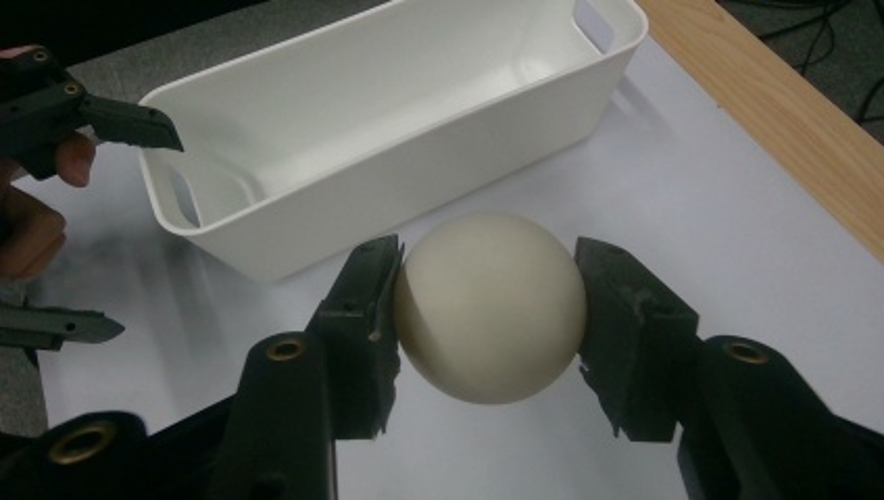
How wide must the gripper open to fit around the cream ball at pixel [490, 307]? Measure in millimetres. I'd estimate 37 mm.
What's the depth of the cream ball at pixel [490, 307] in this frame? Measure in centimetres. I'd say 8.4 cm.
